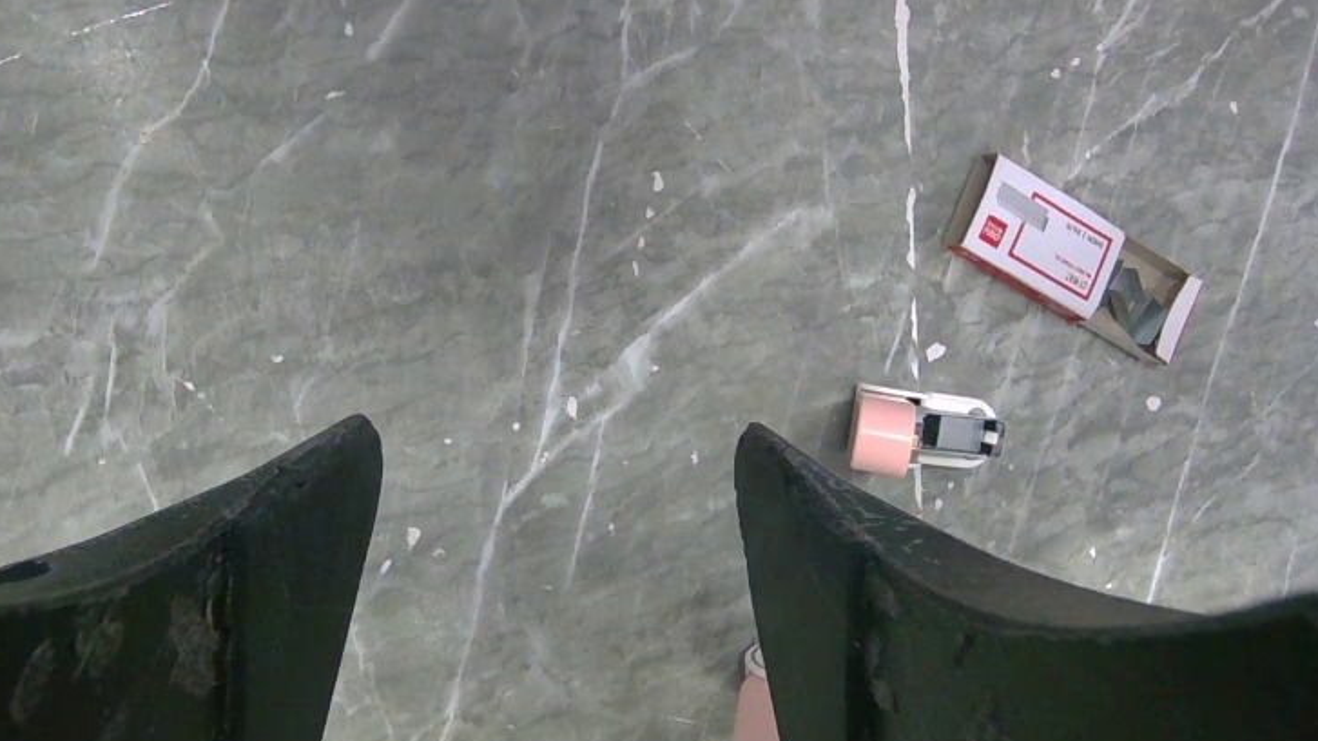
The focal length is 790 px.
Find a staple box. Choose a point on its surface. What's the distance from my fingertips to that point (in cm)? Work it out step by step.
Where the fingertips would meet: at (555, 430), depth ≈ 14.9 cm
Staple box: at (1039, 241), depth ≈ 29.5 cm
Forward = object depth - fingertip depth = 29.5 - 14.9 = 14.6 cm
Right of the fingertips ≈ 17.8 cm
Down from the fingertips ≈ -5.4 cm
Straight-line distance = √(forward² + right² + down²) = √(14.6² + 17.8² + (-5.4)²) = 23.6 cm
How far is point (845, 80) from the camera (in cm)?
28.5
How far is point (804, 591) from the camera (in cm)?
10.1
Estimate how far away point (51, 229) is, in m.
0.226
